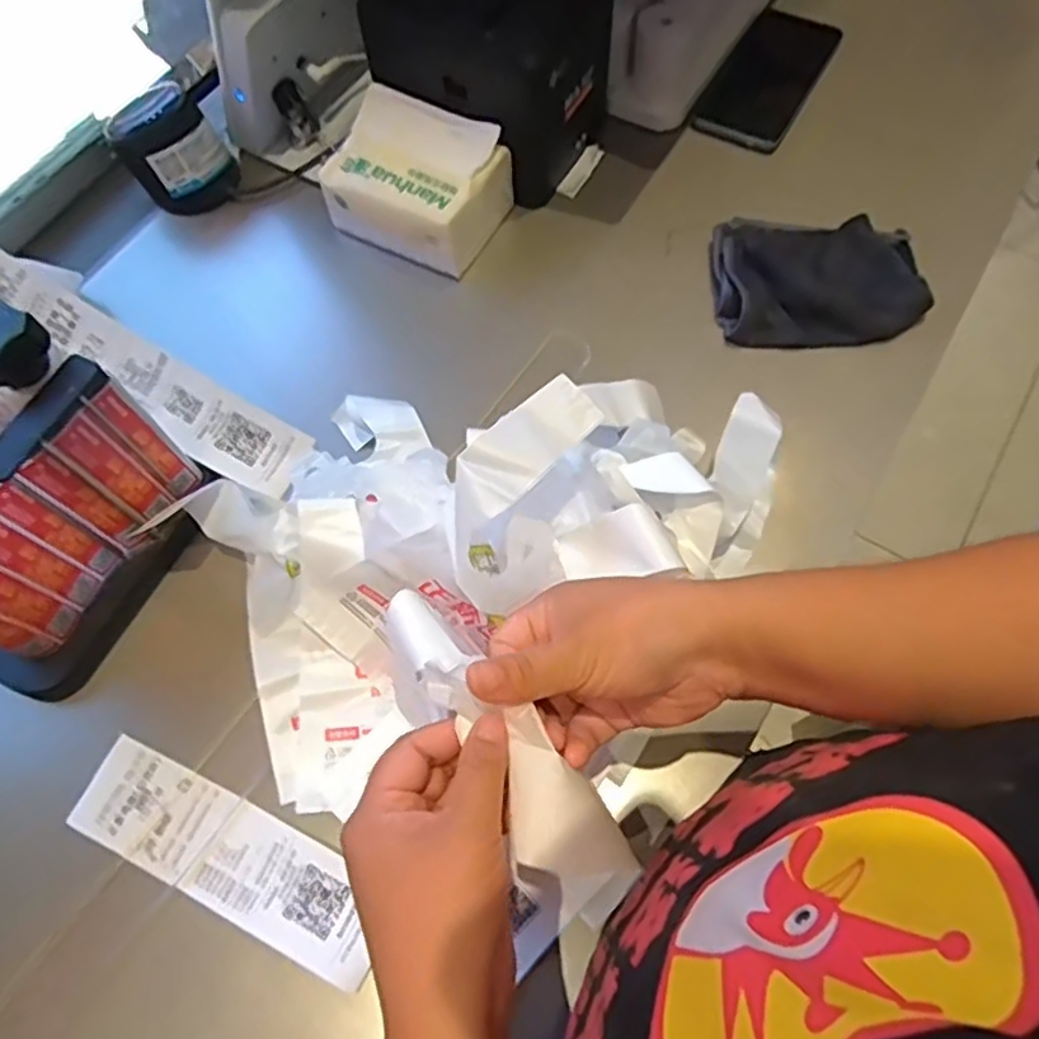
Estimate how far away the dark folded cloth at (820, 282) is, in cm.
55.7
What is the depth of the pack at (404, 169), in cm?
58.6
